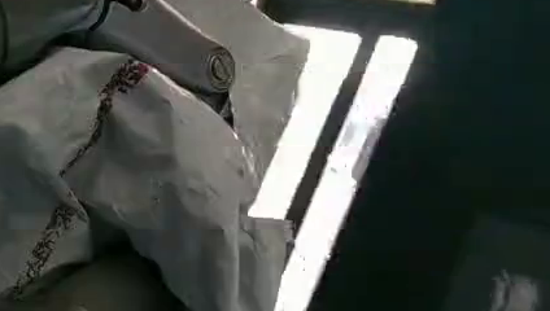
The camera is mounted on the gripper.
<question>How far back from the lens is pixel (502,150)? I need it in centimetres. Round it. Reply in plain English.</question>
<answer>The depth at pixel (502,150) is 24cm.</answer>
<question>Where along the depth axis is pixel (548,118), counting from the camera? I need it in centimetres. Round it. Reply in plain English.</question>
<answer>Pixel (548,118) has a depth from the camera of 24cm.</answer>
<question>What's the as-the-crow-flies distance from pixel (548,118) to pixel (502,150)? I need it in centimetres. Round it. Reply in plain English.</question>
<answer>The distance of pixel (548,118) from pixel (502,150) is about 2cm.</answer>
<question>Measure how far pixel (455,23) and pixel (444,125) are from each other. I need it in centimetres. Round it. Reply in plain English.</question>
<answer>Pixel (455,23) and pixel (444,125) sit about 5cm from each other.</answer>
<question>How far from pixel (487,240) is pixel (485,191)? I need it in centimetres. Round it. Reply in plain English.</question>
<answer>The 3D distance between pixel (485,191) and pixel (487,240) comes to 2cm.</answer>
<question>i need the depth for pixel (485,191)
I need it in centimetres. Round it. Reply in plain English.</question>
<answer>From where the picture was taken, pixel (485,191) is about 24cm away.</answer>
